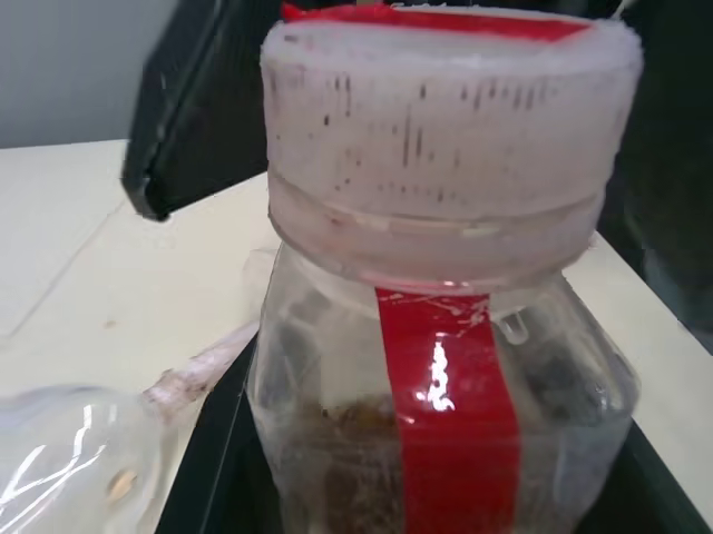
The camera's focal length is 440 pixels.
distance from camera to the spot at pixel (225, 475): 5.7 cm.
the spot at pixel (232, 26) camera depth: 5.6 cm.
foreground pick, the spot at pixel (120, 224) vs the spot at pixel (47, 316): The spot at pixel (47, 316).
